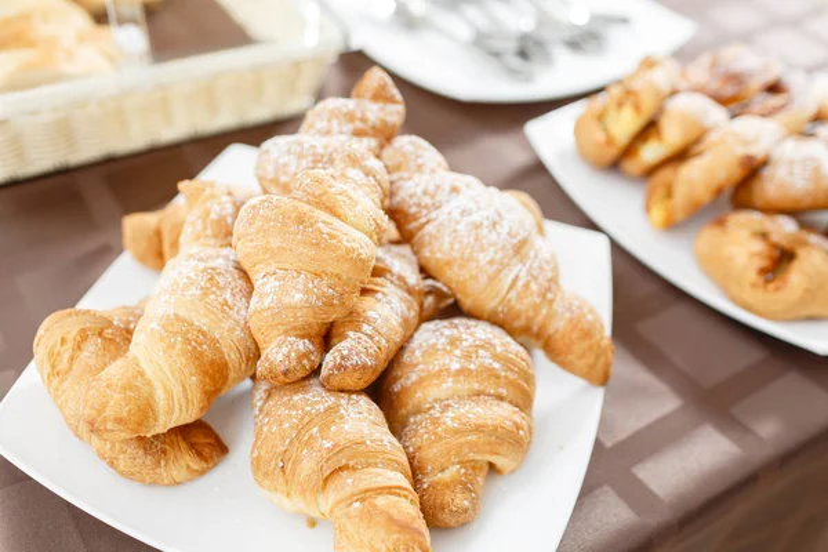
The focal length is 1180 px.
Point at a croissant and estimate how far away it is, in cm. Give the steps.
Pixel: (181, 336)
Endpoints: (126, 438), (236, 200)
Span in the image = √((236 - 126)² + (438 - 200)²) = 262 px
Actual span ≈ 10.1 cm
Distance from the camera = focal length · actual span / span in the image = 1180 · 10.1 / 262 = 45.5 cm
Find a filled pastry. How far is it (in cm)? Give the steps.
Pixel: (493, 258)
Endpoints: (385, 148), (609, 374)
Span in the image = √((609 - 385)² + (374 - 148)²) = 318 px
Actual span ≈ 13.6 cm
Distance from the camera = focal length · actual span / span in the image = 1180 · 13.6 / 318 = 50.5 cm
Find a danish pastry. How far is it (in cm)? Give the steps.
Pixel: (710, 169)
Endpoints: (647, 214), (774, 122)
Span in the image = √((774 - 647)² + (214 - 122)²) = 157 px
Actual span ≈ 8.1 cm
Distance from the camera = focal length · actual span / span in the image = 1180 · 8.1 / 157 = 60.9 cm
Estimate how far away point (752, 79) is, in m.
0.663
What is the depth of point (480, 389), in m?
0.466
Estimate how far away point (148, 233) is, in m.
0.543
